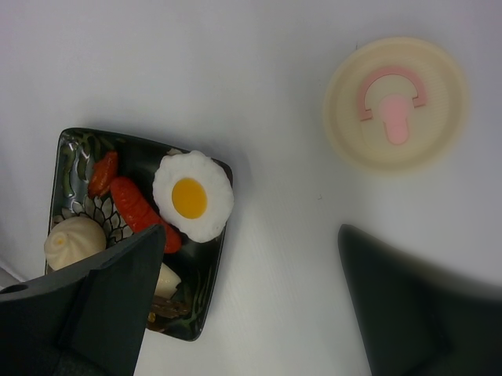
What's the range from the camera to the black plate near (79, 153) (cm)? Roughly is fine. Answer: 31 cm
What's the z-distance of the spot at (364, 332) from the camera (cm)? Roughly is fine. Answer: 12 cm
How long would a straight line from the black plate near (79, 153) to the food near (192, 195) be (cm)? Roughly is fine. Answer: 13 cm
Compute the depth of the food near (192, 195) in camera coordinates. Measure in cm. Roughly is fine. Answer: 29 cm
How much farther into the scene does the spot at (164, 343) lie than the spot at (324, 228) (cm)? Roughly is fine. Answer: 5 cm
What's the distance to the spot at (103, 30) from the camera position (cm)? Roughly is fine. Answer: 32 cm
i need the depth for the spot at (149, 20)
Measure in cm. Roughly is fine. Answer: 31 cm
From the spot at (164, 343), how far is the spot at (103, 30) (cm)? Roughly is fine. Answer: 35 cm
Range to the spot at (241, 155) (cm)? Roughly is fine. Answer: 30 cm
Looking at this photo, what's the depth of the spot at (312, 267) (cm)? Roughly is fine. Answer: 30 cm
